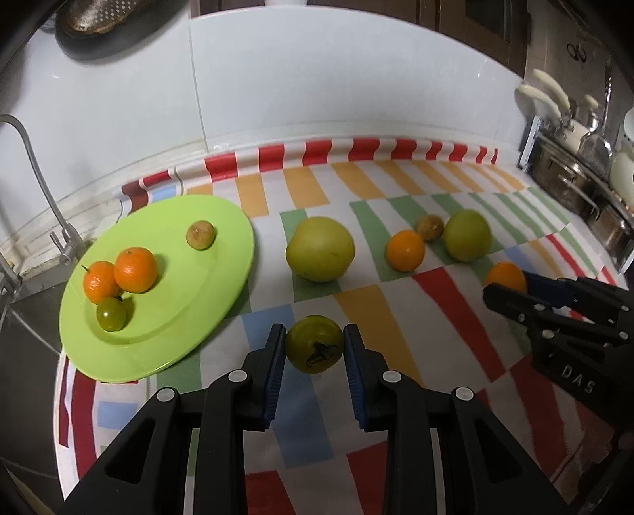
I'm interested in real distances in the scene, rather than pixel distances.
distance pixel (293,201) to pixel (303,75): 7.2 inches
deeper object, pixel (117,205) vs pixel (340,321): Pixel (117,205)
pixel (303,75) distance to camera: 9.8 inches
